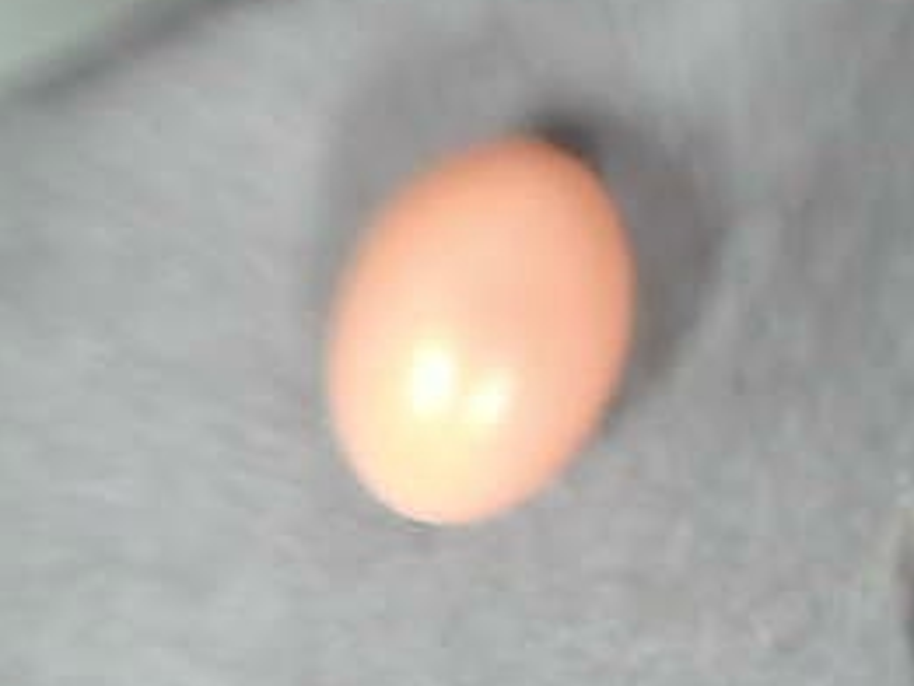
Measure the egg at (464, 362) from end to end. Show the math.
Real size ≈ 6.0 cm
Edges: (391, 509), (570, 153)
Size in the image = sqrt((570 - 391)^2 + (509 - 153)^2) = 398 px
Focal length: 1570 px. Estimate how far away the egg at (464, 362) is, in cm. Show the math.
Depth = focal length * real size / size in the image = 1570 * 6.0 / 398 = 23.7 cm
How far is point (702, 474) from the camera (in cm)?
25.3
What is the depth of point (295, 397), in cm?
26.9
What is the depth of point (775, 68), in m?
0.256
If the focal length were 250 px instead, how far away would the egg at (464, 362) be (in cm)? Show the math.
Depth = focal length * real size / size in the image = 250 * 6.0 / 398 = 3.8 cm
